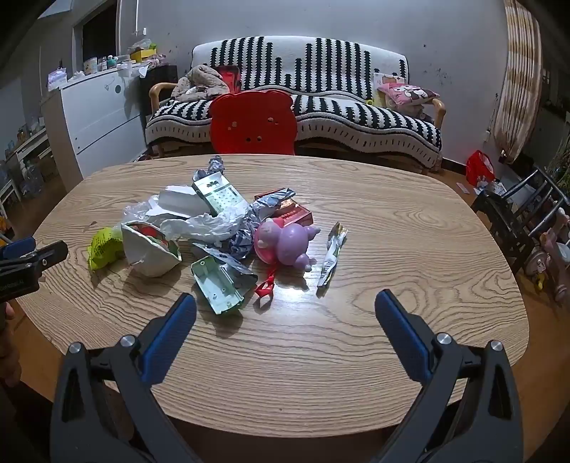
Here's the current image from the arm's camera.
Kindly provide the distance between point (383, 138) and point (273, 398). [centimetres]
108.7 cm
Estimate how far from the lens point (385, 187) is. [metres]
0.435 m
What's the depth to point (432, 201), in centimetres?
41.3 cm
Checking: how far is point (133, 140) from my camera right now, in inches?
52.1 in
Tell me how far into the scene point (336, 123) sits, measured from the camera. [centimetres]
90.3 cm
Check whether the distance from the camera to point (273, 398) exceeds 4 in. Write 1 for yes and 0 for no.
1
